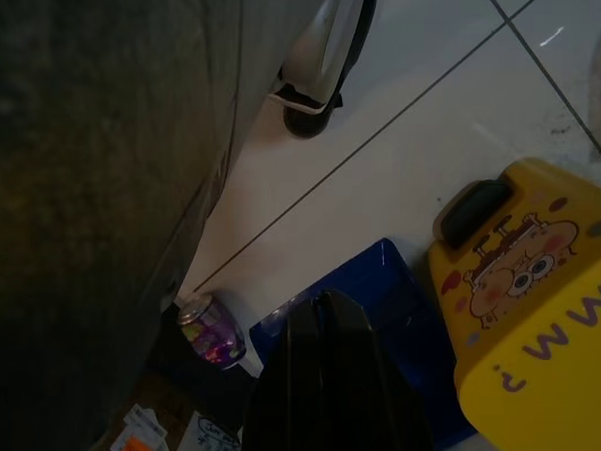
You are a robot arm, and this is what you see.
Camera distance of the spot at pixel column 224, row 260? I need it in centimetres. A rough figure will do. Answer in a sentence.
The depth of the spot at pixel column 224, row 260 is 70 cm.

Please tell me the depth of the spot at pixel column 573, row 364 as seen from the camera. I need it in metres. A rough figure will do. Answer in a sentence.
The spot at pixel column 573, row 364 is at a depth of 0.39 m.

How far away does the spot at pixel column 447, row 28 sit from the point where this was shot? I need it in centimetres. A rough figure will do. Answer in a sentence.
The camera is separated from the spot at pixel column 447, row 28 by 56 cm.

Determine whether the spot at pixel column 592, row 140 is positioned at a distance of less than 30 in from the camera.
yep

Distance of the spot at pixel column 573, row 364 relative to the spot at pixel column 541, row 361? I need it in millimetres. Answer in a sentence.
The Euclidean distance from the spot at pixel column 541, row 361 to the spot at pixel column 573, row 364 measures 24 mm.

